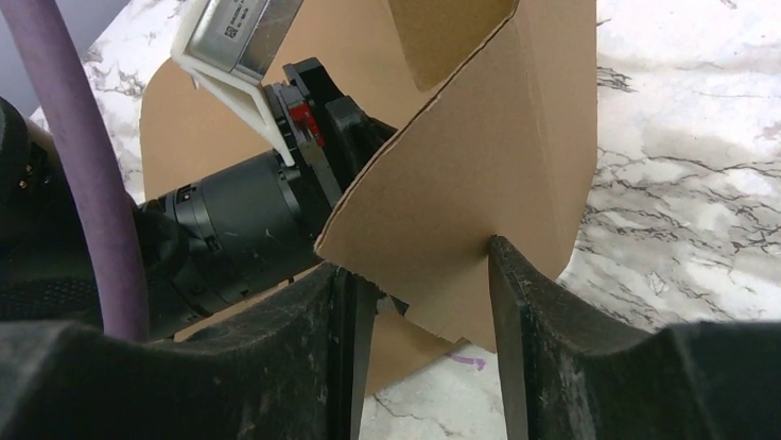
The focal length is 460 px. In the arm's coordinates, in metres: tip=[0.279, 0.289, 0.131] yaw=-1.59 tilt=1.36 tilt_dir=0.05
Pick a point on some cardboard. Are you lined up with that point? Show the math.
Cardboard: at (493, 129)
Going straight down, the gripper lands at: (509, 317)
Offset right in the picture ≈ 0.030 m, after correcting for the viewing angle (in raw pixels, the point is left of the landing spot)
Offset up in the picture ≈ 0.021 m
Picture right, in the arm's axes = (cos(yaw), sin(yaw)) = (cos(-1.59), sin(-1.59)) = (-0.019, -1.000)
Picture up, in the arm's axes = (-sin(yaw), cos(yaw)) = (1.000, -0.019)
Move = offset right × picture right + offset up × picture up = 0.030 × (-0.019, -1.000) + 0.021 × (1.000, -0.019) = (0.020, -0.030) m
Target = tip + move = (0.279, 0.289) + (0.020, -0.030) = (0.299, 0.259) m
Length of the move = √(0.020² + (-0.030)²) = 0.036 m
Lined up (within 0.02 m)? 0.036 ≥ 0.02, so no
